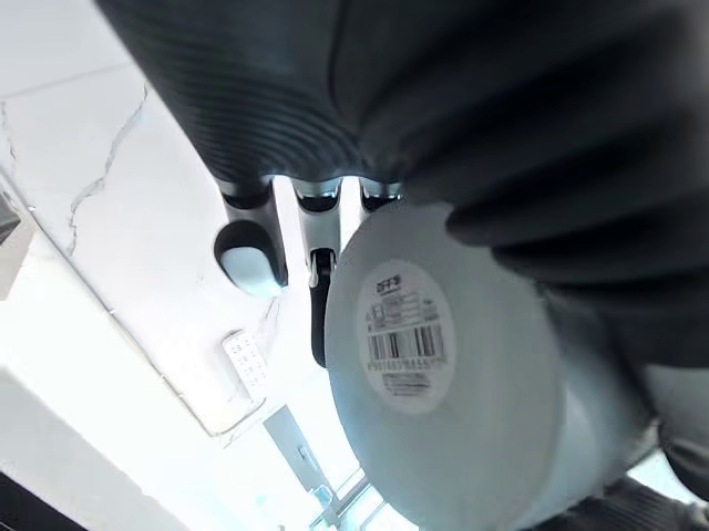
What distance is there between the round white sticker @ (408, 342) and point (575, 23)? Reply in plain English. It comes to 7.4 centimeters.
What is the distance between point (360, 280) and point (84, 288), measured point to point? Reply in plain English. Roughly 61.3 centimeters.
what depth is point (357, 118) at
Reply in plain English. I'd say 6.5 centimeters.
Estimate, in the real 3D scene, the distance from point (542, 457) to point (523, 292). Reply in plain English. Around 3.3 centimeters, point to point.
